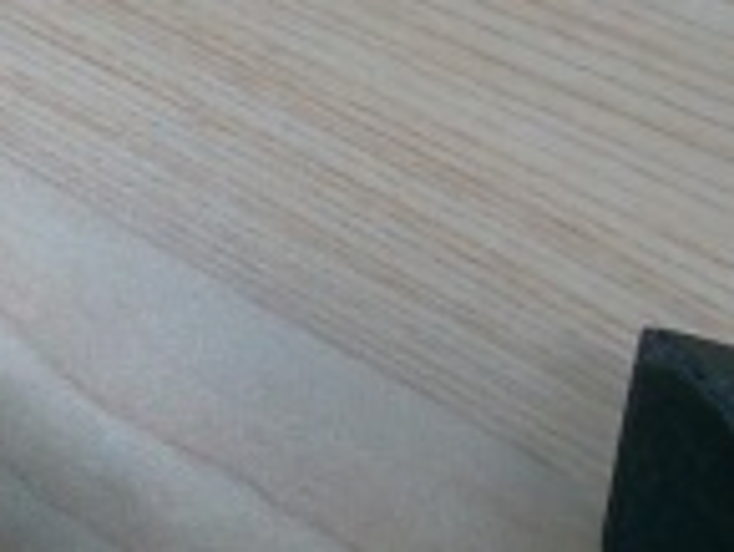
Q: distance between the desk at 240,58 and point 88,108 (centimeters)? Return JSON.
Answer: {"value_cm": 2.1}
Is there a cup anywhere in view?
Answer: No, there isn't.
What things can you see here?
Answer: I can see a light wood-grain surface and part of a black object.
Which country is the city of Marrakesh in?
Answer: Morocco
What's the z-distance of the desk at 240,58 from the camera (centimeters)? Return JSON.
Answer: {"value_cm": 14.4}
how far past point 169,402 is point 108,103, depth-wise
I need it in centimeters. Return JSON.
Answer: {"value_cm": 2.3}
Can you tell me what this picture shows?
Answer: It is a blurry close-up of a pale surface with wood-like grain, with a dark, angular object poking in at the lower right.
